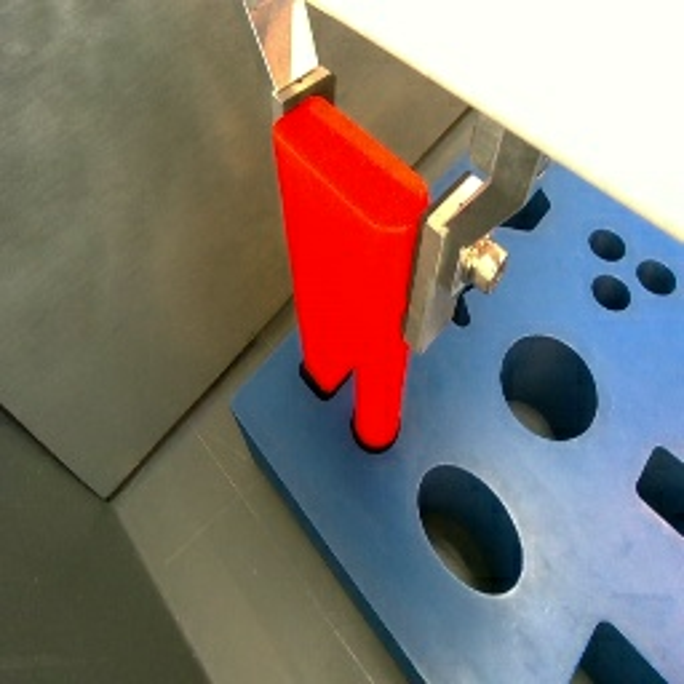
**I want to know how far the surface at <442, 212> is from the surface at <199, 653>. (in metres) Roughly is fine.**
Around 0.19 metres.

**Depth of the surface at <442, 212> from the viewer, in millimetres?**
Around 108 millimetres.

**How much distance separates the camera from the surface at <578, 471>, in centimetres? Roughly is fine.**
Around 18 centimetres.

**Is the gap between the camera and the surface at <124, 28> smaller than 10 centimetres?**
No.

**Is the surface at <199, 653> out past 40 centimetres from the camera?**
No.

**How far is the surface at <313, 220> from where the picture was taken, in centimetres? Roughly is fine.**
Around 13 centimetres.

